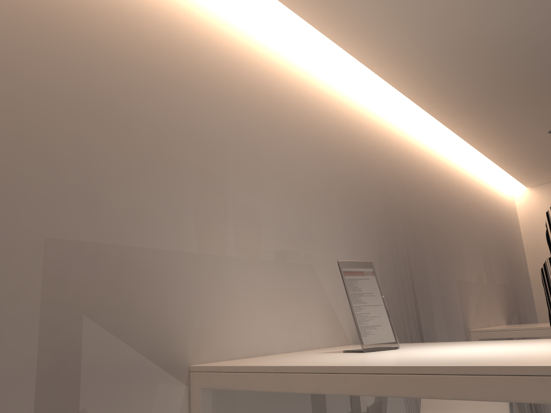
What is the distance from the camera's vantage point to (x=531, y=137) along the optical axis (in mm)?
3992

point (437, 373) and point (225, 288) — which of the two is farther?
point (225, 288)

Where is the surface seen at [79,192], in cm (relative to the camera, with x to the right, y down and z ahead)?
(-56, -4, 136)

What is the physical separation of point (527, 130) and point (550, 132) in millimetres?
233

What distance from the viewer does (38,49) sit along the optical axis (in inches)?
53.3

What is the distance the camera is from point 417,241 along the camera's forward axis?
315 cm

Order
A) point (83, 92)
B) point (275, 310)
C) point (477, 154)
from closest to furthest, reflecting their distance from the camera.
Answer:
point (83, 92)
point (275, 310)
point (477, 154)

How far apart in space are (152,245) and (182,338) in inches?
12.4

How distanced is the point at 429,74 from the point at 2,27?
230 centimetres

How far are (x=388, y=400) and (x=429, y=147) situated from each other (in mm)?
2031

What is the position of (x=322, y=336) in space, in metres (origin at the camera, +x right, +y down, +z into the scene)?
(0.21, 0.58, 2.12)

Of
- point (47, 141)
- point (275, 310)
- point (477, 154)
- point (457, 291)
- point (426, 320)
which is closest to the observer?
point (47, 141)

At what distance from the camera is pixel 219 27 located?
79.0 inches

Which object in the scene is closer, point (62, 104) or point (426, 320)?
point (62, 104)

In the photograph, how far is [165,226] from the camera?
5.16ft

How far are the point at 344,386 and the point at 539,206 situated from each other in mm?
5177

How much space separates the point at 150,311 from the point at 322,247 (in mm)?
1010

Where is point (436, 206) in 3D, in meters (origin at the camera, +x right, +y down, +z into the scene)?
(1.20, 0.00, 3.56)

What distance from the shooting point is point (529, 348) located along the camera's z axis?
1369 millimetres

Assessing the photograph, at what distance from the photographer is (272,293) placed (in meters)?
1.92

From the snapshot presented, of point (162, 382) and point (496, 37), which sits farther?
point (496, 37)

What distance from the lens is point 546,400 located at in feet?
2.94

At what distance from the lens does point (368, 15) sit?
2269mm
